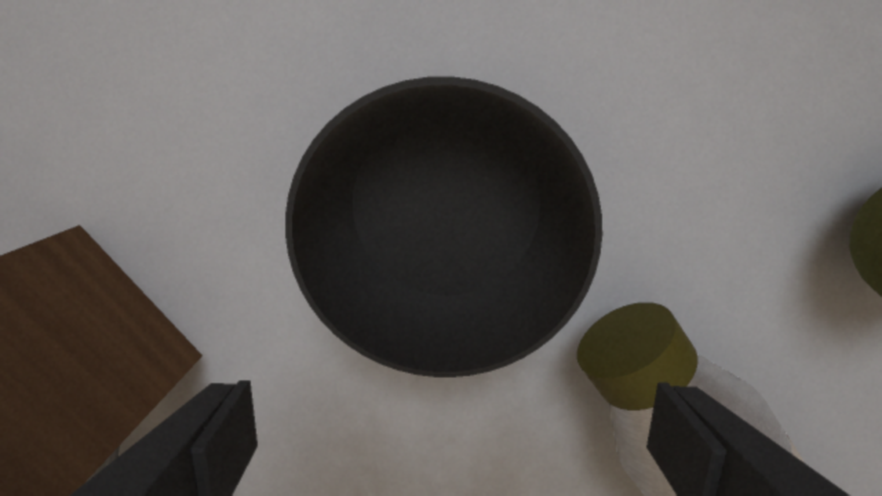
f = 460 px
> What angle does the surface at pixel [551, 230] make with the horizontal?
62 degrees
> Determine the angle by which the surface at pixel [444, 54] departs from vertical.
90 degrees
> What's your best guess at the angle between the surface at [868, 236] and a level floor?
84 degrees
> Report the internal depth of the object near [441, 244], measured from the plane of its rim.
3.1cm
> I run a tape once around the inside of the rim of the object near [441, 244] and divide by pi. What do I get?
7.5cm
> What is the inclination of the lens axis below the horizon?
70 degrees
